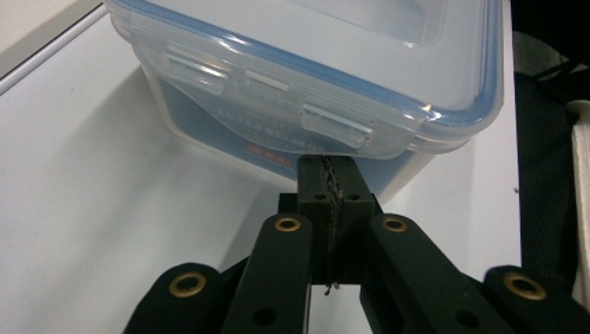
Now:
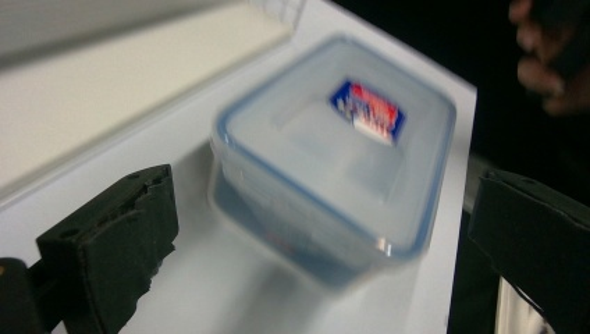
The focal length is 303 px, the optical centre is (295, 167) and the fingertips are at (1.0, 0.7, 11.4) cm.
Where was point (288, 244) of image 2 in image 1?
[281, 150]
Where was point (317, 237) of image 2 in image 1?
[312, 120]
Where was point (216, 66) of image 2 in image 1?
out of view
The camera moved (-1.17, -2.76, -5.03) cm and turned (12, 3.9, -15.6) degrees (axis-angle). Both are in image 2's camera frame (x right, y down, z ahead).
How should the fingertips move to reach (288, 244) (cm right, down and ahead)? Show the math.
In image 1: (281, 150)
Lens distortion: small
Without the rotation = (281, 150) rotated by (-12, -3.9, 15.6) degrees = (257, 207)
Disparity in y = 207 − 244 = -37 px
Pixels from centre = 207 − 167 = 40 px
Depth = (focal length × move down − pixels from centre × move ahead) ÷ disparity = (303 × (-2.76) − 40 × (-5.03)) ÷ (-37) = (-836.28 − (-201.2)) ÷ (-37) = -635.08 ÷ (-37) = 17.2 cm
Right of the camera = (x − centre x) × depth ÷ focal length = (288 − 295) × 17.2 ÷ 303 = -0.4 cm
Down from the camera = (y − centre y) × depth ÷ focal length = (244 − 167) × 17.2 ÷ 303 = 4.4 cm
Offset = (right, down, depth) − fingertips = (-0.4, 4.4, 17.2) − (1.0, 0.7, 11.4) = (-1.4, 3.7, 5.8) cm
Between the fingers? no
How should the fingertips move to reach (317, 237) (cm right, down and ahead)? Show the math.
In image 1: (312, 120)
Lens distortion: small
Without the rotation = (312, 120) rotated by (-12, -3.9, 15.6) degrees = (295, 187)
Disparity in y = 187 − 237 = -50 px
Pixels from centre = 187 − 167 = 20 px
Depth = (focal length × move down − pixels from centre × move ahead) ÷ disparity = (303 × (-2.76) − 20 × (-5.03)) ÷ (-50) = (-836.28 − (-100.6)) ÷ (-50) = -735.68 ÷ (-50) = 14.7 cm
Right of the camera = (x − centre x) × depth ÷ focal length = (317 − 295) × 14.7 ÷ 303 = 1.1 cm
Down from the camera = (y − centre y) × depth ÷ focal length = (237 − 167) × 14.7 ÷ 303 = 3.4 cm
Offset = (right, down, depth) − fingertips = (1.1, 3.4, 14.7) − (1.0, 0.7, 11.4) = (0.1, 2.7, 3.3) cm
Between the fingers? no
